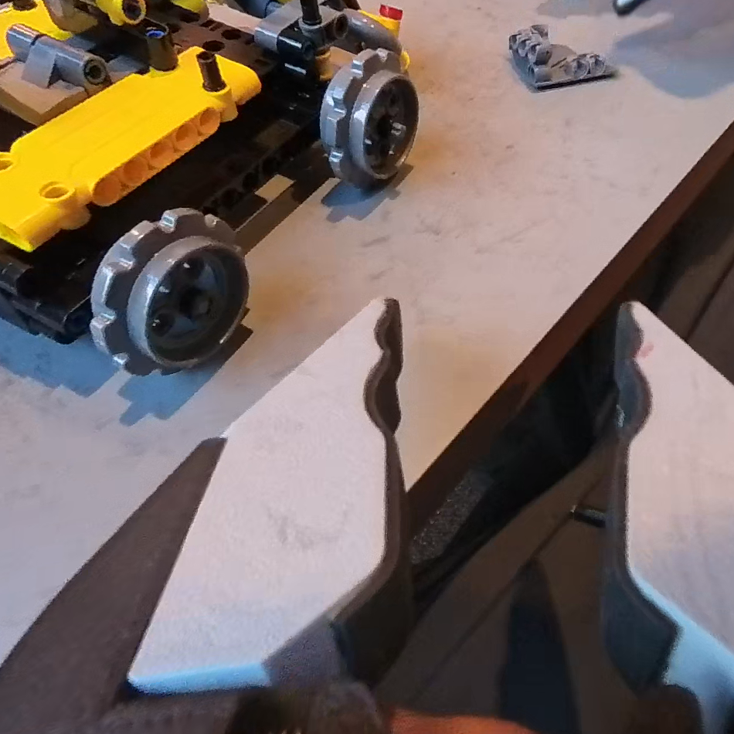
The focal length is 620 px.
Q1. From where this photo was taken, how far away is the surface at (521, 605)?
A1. I'd estimate 20.9cm.

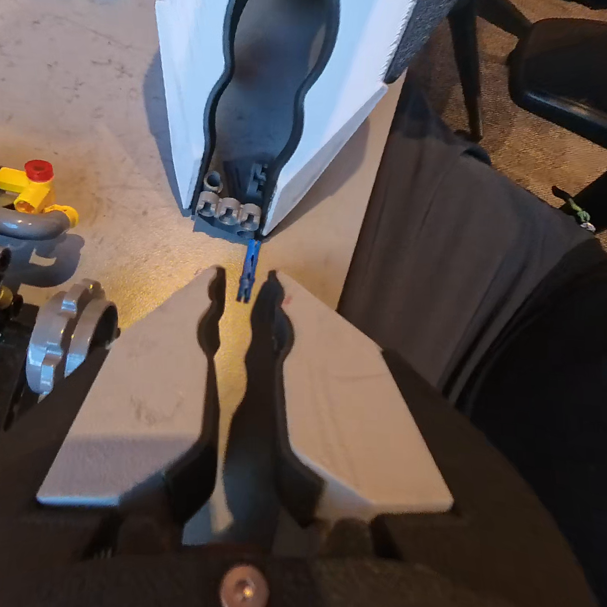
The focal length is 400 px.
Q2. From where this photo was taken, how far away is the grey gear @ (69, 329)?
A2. I'd estimate 9.7cm.

